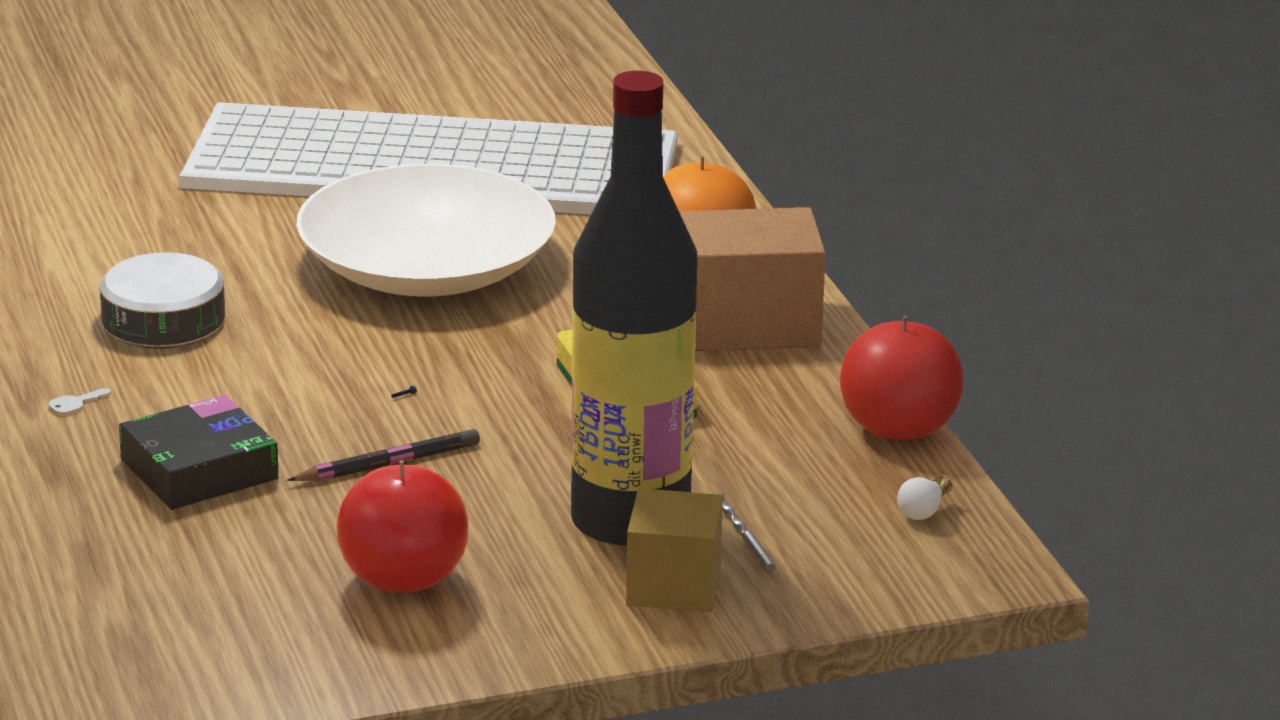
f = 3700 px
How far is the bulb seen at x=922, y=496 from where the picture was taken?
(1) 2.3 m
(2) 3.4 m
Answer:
1
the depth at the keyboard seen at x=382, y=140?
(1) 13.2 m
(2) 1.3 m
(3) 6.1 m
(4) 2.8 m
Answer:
4
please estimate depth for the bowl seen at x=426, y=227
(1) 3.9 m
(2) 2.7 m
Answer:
2
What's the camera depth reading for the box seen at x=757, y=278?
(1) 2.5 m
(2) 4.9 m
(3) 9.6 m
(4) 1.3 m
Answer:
1
